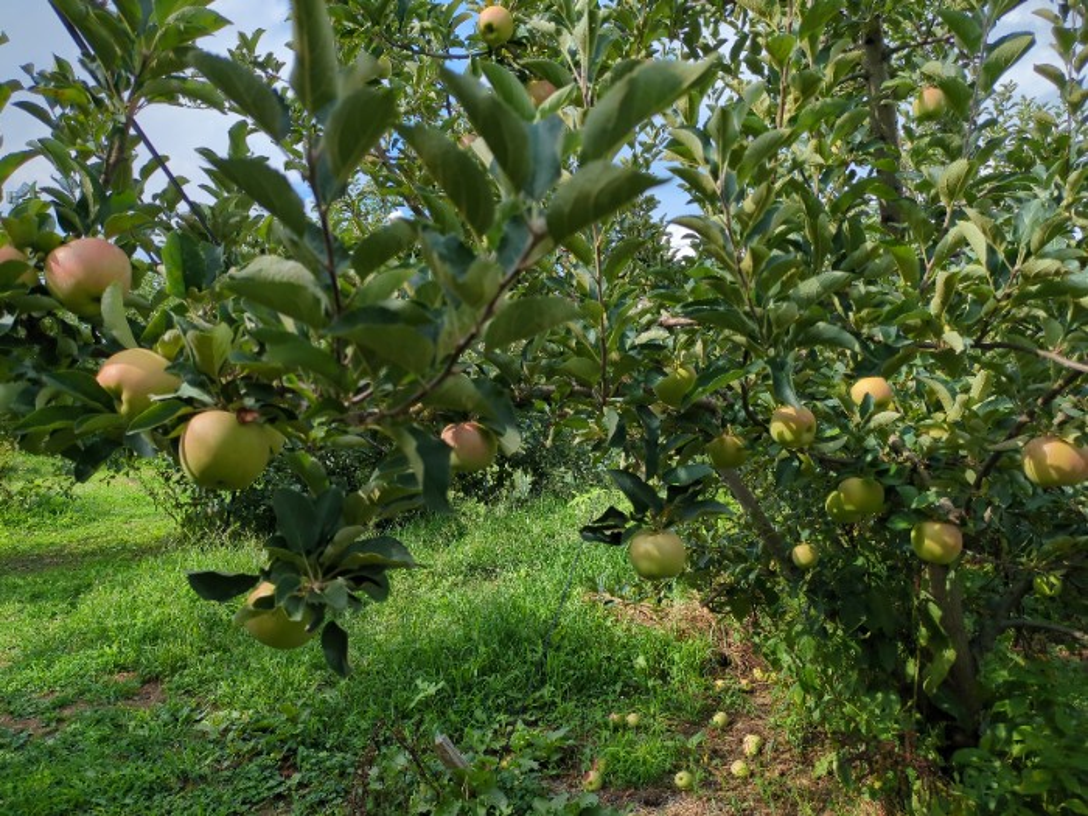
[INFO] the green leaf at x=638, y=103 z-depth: 23 inches
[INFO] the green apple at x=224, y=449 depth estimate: 31 inches
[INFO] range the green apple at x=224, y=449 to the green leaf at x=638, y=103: 16 inches
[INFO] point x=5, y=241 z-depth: 36 inches
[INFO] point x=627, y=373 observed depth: 43 inches
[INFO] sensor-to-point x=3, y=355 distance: 35 inches
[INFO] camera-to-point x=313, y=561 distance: 33 inches
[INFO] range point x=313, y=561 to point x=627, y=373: 16 inches
